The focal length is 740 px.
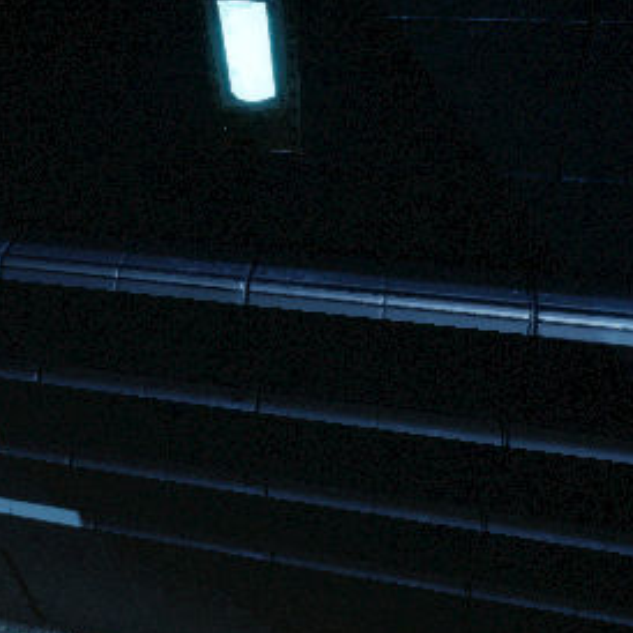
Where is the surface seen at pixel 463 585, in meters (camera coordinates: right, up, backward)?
(1.06, -1.97, -5.91)

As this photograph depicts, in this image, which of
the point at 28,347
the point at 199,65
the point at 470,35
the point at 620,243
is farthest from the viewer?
the point at 28,347

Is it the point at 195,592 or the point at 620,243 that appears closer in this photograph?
the point at 620,243

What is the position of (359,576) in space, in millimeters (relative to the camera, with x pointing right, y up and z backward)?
(297, -1959, -5993)

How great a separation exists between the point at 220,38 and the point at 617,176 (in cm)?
188

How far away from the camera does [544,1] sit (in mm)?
2889

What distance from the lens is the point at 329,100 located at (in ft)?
10.9

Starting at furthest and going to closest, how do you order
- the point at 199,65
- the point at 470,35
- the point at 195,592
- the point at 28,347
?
1. the point at 195,592
2. the point at 28,347
3. the point at 199,65
4. the point at 470,35

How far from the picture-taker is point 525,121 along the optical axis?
3275 millimetres

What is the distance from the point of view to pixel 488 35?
3.02 m

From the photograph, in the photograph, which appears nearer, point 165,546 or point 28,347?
point 28,347

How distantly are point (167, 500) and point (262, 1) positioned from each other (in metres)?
3.96

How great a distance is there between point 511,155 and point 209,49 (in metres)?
1.45

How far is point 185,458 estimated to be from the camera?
17.2ft

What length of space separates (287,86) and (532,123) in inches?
43.1

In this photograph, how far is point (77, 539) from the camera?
6420mm

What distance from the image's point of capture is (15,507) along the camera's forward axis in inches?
248

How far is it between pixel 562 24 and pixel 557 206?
0.91 m

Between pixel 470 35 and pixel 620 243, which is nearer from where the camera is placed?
pixel 470 35

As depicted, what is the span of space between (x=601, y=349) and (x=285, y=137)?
191cm

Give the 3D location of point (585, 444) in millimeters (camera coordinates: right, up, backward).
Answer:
(1523, -705, -4521)

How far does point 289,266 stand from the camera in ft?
13.6

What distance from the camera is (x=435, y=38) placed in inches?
120
